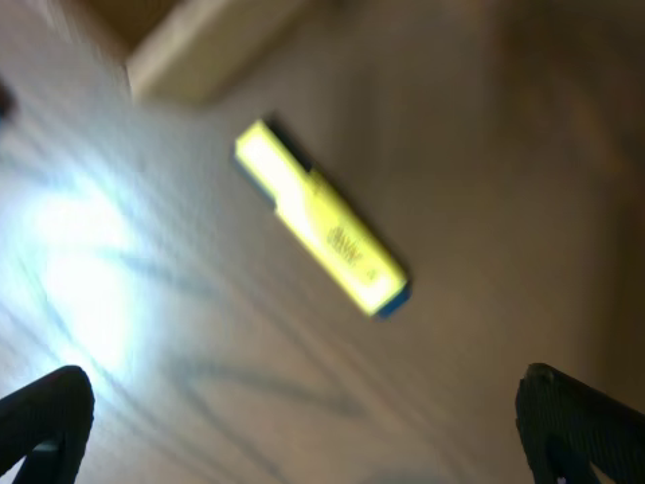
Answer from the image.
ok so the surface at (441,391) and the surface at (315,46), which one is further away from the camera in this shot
the surface at (441,391)

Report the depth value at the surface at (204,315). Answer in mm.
around 227 mm

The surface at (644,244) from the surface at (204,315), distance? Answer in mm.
around 245 mm

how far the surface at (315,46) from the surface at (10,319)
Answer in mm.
around 204 mm

